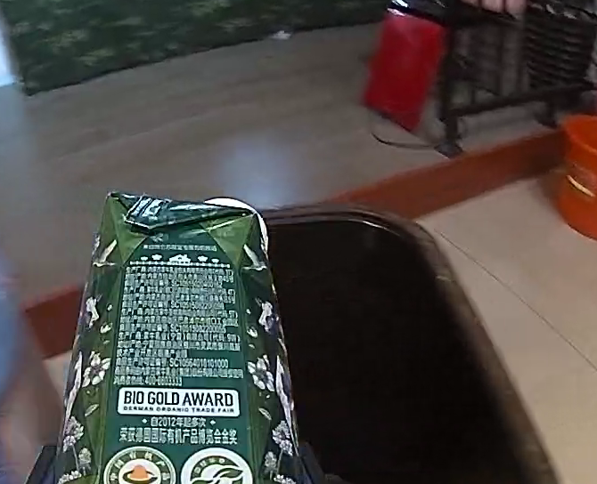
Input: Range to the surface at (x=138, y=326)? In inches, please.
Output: 4.2 in
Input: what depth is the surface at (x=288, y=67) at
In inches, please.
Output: 82.3 in
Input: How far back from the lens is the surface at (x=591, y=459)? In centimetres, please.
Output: 85.8 cm
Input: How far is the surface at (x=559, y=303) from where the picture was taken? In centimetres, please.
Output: 119.7 cm
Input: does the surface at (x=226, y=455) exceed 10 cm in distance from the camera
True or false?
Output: false
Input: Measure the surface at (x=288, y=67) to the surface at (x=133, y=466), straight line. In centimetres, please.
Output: 213.6 cm
